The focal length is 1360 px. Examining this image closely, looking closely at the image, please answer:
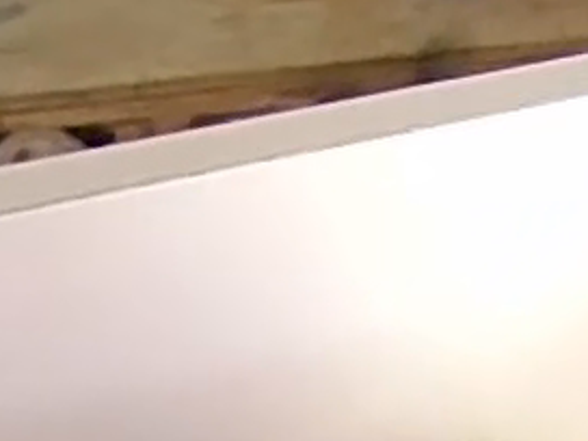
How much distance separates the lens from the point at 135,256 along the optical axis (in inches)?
20.12

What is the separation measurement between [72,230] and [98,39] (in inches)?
27.81

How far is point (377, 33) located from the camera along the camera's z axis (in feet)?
3.732

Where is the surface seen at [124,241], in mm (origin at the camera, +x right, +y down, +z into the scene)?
(-60, 8, 506)

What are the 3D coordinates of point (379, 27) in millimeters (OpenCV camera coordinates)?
(72, -161, 1145)

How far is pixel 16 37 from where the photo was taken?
47.26 inches

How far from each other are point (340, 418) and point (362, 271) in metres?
0.062

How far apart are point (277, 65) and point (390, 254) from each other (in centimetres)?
62.7

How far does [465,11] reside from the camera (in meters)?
1.168

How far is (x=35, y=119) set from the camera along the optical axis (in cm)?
113.7

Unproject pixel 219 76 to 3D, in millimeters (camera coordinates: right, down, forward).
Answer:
(-57, -115, 1123)

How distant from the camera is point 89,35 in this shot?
1.191 m

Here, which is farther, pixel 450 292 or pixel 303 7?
pixel 303 7

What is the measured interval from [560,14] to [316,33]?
0.690ft

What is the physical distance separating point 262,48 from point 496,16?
0.651 ft

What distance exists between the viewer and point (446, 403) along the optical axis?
1.759 ft

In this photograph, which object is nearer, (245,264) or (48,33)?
(245,264)

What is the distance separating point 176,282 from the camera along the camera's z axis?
20.31 inches

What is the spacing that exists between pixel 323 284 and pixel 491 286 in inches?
2.52

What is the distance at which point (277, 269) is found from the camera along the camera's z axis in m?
0.517
